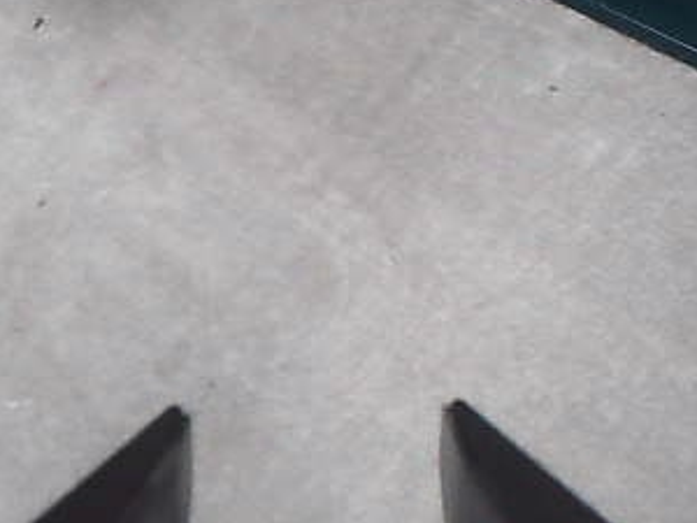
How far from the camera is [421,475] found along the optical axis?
11.96 inches

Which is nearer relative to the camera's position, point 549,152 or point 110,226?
point 549,152

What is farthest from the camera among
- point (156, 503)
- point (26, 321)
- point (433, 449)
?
point (26, 321)

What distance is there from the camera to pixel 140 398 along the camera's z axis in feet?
1.087

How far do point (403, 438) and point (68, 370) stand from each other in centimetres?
11.2

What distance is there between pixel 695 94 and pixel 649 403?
0.097 metres

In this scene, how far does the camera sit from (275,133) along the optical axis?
13.82 inches

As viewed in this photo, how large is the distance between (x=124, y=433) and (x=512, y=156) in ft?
0.489

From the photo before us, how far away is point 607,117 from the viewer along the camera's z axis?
32.6 cm

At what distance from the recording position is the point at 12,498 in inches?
13.02

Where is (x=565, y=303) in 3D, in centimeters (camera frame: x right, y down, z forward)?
(6.3, 1.2, 31.0)

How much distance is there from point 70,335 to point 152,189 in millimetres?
56

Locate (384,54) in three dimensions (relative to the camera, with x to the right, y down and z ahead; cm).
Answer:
(1.2, -7.0, 35.2)

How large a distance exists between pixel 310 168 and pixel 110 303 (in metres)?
0.080

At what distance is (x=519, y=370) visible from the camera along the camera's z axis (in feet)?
1.007

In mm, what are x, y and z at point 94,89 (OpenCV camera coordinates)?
(-93, -63, 376)

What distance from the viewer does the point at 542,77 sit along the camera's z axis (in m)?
0.336

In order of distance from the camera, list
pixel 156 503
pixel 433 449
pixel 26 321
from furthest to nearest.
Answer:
pixel 26 321 > pixel 433 449 > pixel 156 503

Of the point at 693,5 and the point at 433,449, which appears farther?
the point at 693,5

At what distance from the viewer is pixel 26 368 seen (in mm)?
344

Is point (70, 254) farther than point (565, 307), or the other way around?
point (70, 254)

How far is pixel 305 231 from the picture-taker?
33.6 cm

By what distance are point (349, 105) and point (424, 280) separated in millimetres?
67
